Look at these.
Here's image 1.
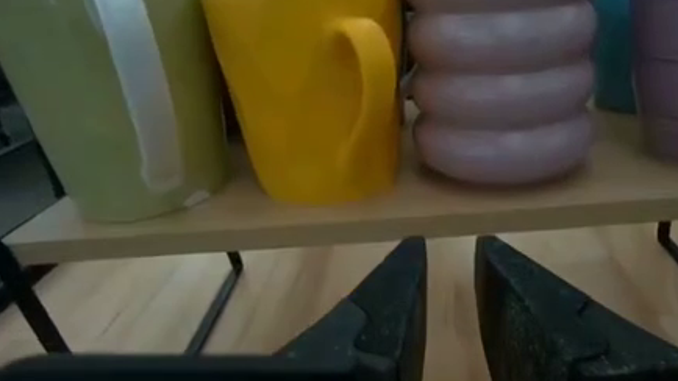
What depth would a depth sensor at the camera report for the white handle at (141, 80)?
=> approx. 199 mm
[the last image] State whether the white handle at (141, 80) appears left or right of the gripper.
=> left
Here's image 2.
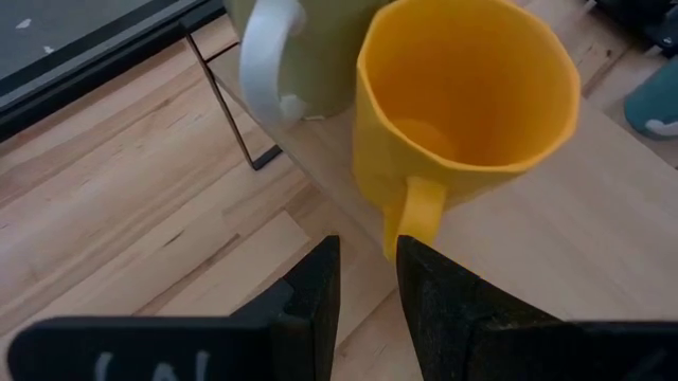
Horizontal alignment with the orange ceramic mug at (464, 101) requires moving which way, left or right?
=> right
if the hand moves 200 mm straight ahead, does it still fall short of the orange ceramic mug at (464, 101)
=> no
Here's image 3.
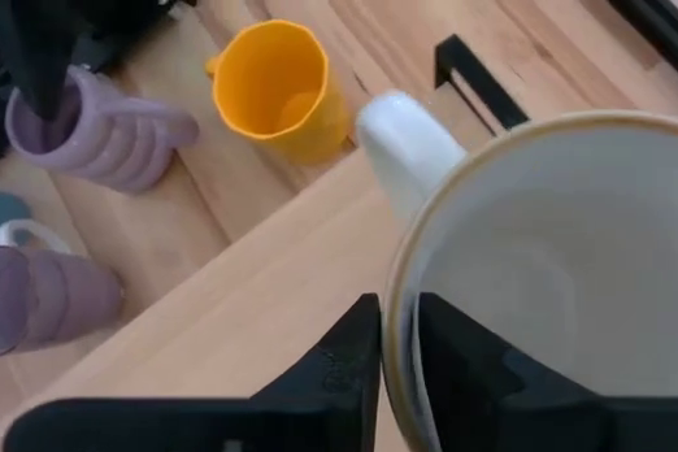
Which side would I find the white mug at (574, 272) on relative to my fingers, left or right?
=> right
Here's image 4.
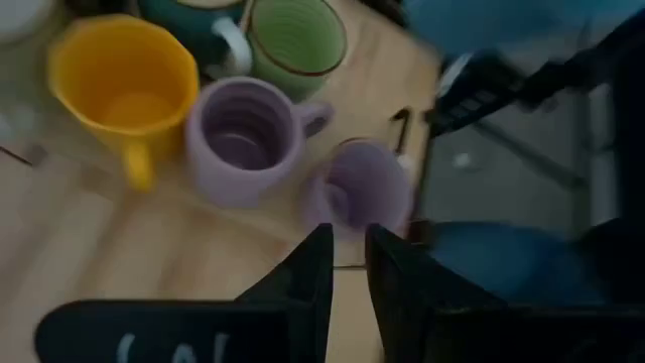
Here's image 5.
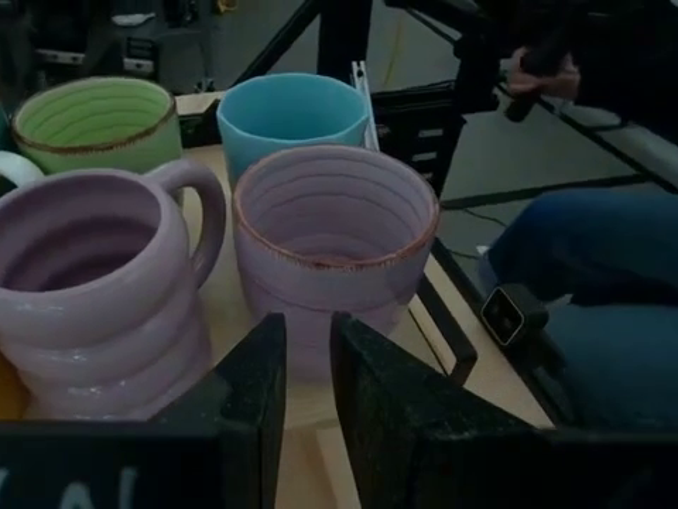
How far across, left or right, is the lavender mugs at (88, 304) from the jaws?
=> left 74 mm
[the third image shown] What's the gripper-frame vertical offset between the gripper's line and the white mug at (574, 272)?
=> up 5 mm
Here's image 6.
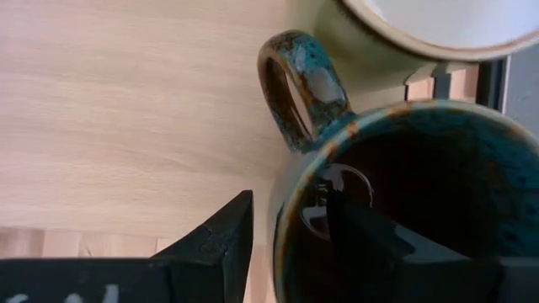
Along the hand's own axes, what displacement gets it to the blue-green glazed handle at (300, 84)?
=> right 0 mm, up 45 mm, back 2 mm
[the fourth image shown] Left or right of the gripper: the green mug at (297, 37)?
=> left
